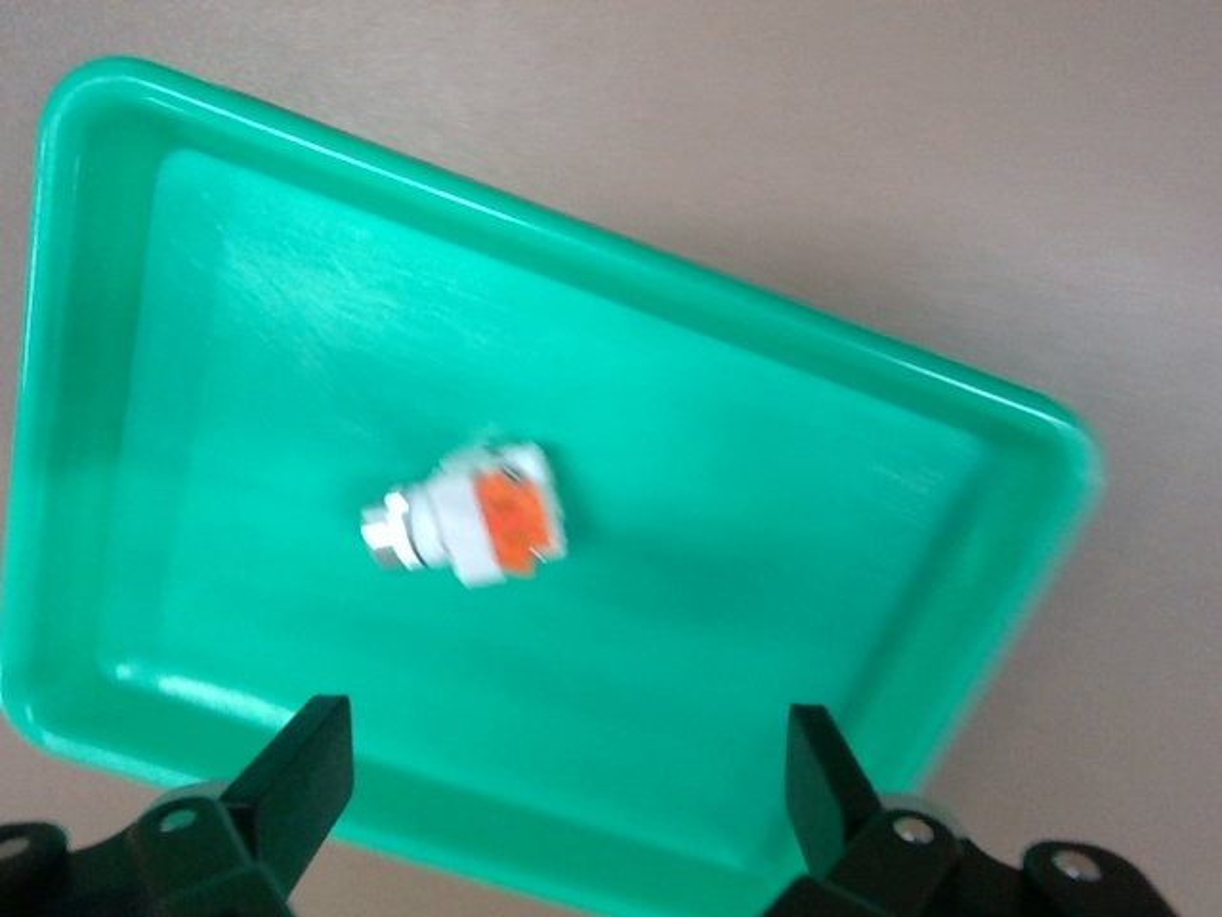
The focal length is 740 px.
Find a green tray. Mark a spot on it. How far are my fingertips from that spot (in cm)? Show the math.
Where the fingertips would meet: at (570, 746), depth ≈ 16.4 cm
Green tray: at (281, 310), depth ≈ 24.8 cm
Ahead = object depth - fingertip depth = 24.8 - 16.4 = 8.4 cm
Right of the fingertips ≈ -10.2 cm
Down from the fingertips ≈ -11.5 cm
Distance = √(ahead² + right² + down²) = √(8.4² + (-10.2)² + (-11.5)²) = 17.5 cm
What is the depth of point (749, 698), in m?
0.293
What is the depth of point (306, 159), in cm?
21.2
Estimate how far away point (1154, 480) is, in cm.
26.0
